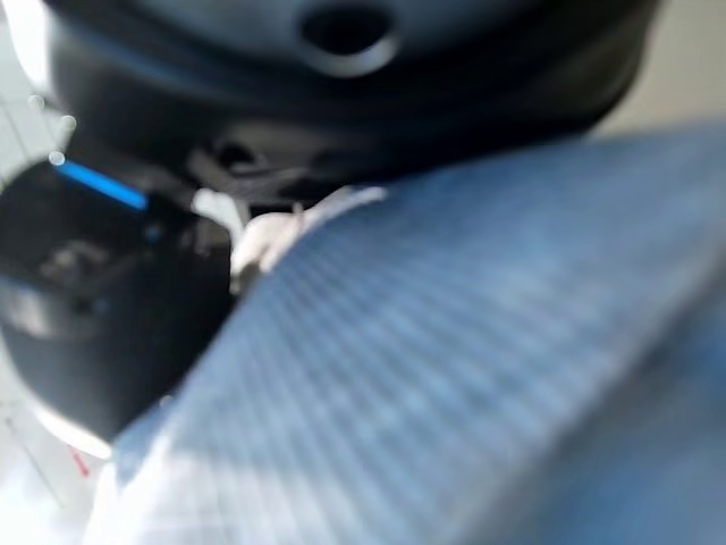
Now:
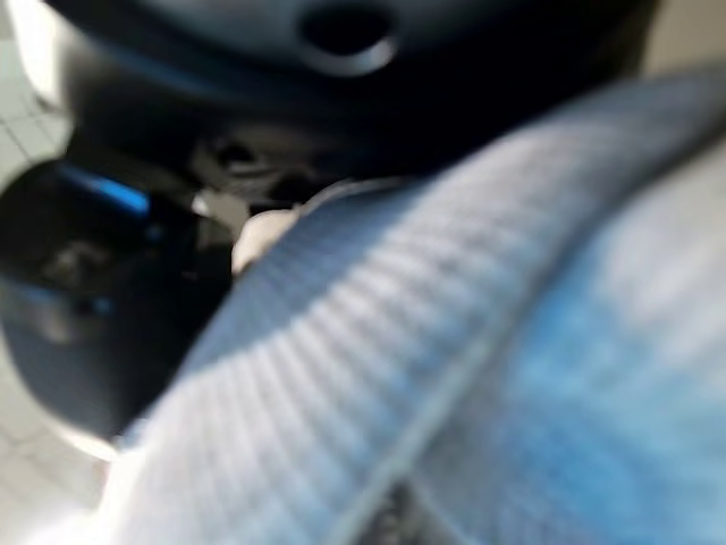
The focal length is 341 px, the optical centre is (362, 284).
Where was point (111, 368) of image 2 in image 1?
on the gripper
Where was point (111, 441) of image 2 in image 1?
on the gripper
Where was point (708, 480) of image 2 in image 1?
out of view
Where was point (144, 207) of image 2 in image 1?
on the gripper
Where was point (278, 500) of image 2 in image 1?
out of view
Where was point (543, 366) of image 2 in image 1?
out of view
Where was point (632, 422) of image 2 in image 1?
out of view
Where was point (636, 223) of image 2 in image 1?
out of view
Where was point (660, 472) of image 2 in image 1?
out of view
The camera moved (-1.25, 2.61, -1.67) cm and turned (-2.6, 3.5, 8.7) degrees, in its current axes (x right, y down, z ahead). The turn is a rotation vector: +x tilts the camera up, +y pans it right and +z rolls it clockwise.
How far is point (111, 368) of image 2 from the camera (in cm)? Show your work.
In image 1: it moves with the camera, so can't triangulate
Estimated depth ≈ 5.1 cm
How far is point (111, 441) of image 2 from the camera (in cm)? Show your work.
In image 1: it moves with the camera, so can't triangulate
Estimated depth ≈ 5.7 cm
